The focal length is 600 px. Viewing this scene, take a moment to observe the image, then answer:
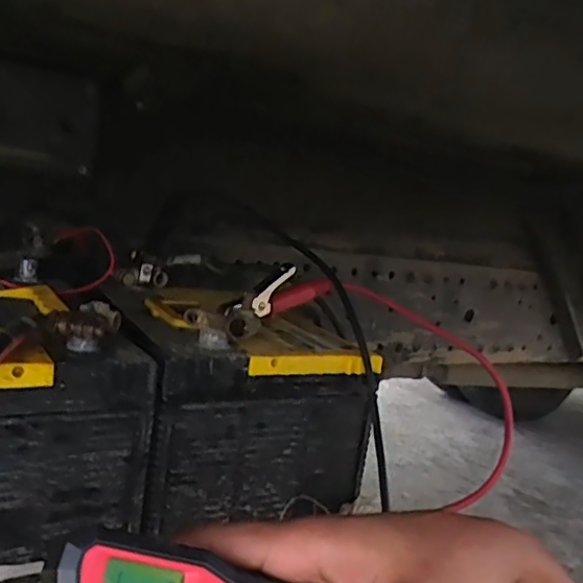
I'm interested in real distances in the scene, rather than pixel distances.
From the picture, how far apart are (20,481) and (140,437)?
0.227 feet

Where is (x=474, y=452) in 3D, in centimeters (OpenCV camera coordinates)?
(68.8, 60.6, 224.4)

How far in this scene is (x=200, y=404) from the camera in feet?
1.269

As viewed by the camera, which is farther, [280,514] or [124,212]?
[124,212]

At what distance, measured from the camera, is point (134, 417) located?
360mm

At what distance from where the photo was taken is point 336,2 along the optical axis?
33.7 cm

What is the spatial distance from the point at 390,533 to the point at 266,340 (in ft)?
0.678

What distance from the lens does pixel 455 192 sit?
1017mm

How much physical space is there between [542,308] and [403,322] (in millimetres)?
374

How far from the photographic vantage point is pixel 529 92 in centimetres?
44.6

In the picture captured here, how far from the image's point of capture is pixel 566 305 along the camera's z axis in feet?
3.888

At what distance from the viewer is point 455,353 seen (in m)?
1.034

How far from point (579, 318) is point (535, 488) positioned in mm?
1027

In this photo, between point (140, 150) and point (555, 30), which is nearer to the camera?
point (555, 30)

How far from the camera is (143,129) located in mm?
656

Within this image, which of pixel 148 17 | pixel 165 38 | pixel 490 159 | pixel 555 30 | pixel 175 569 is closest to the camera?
pixel 175 569

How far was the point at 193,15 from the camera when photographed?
0.388 m

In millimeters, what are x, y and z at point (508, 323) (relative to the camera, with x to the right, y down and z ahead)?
(398, 58, 1096)

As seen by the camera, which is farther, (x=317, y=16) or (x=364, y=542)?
(x=317, y=16)

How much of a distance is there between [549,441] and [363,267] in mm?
2142

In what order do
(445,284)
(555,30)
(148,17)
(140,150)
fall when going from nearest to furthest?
(555,30)
(148,17)
(140,150)
(445,284)

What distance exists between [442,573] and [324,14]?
0.306m

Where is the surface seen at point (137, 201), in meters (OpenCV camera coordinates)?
(-0.180, -0.106, 0.698)
